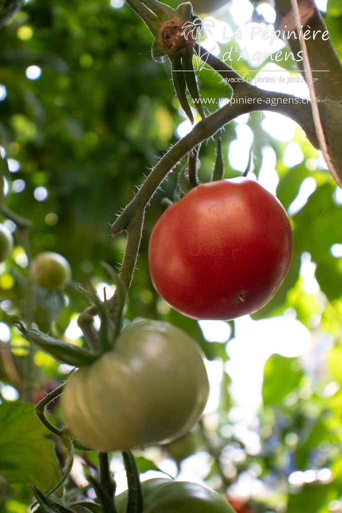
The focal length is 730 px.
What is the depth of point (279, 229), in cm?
38.8
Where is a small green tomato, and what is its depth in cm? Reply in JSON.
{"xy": [50, 271], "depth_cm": 74.3}
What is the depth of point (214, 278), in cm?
37.9
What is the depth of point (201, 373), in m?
0.303
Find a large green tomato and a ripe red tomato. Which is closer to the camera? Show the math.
Large green tomato: at (138, 390), depth ~ 28.9 cm
Ripe red tomato: at (221, 250), depth ~ 37.7 cm
Compare the depths: 28.9 < 37.7
Answer: large green tomato
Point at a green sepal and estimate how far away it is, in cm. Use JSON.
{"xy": [58, 347], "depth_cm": 30.0}
